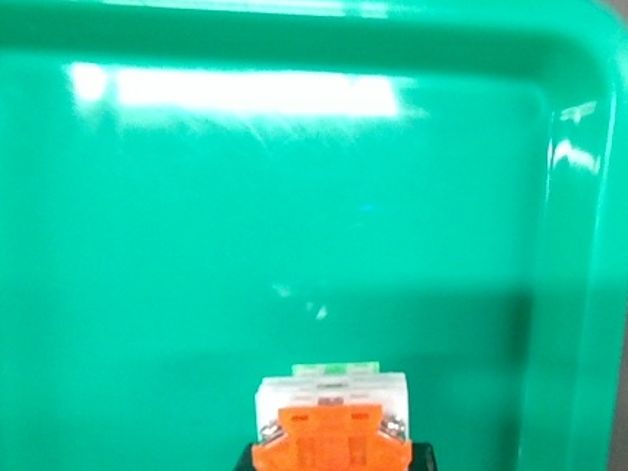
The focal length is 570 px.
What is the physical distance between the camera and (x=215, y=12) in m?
0.195

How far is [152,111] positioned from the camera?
8.90 inches

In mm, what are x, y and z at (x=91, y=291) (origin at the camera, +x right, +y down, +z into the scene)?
(-87, 23, 233)

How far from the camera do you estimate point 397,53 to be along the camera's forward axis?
20.3 cm

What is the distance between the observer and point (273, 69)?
0.219 metres

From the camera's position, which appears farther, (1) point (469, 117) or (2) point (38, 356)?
(2) point (38, 356)

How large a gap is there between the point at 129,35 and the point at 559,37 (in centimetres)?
14.7

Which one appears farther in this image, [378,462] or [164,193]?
[164,193]

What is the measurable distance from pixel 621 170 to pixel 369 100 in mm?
93

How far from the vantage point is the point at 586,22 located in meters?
0.180

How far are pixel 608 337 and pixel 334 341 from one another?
10.3 centimetres

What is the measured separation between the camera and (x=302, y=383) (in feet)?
0.499

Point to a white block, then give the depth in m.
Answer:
(330, 457), 0.134 m

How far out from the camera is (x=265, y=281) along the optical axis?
0.226 meters

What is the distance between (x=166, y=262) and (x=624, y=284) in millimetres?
171

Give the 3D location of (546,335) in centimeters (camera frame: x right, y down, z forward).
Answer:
(8.9, 3.8, 20.6)

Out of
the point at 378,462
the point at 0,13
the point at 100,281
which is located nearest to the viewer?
the point at 378,462

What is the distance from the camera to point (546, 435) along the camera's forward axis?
203 mm
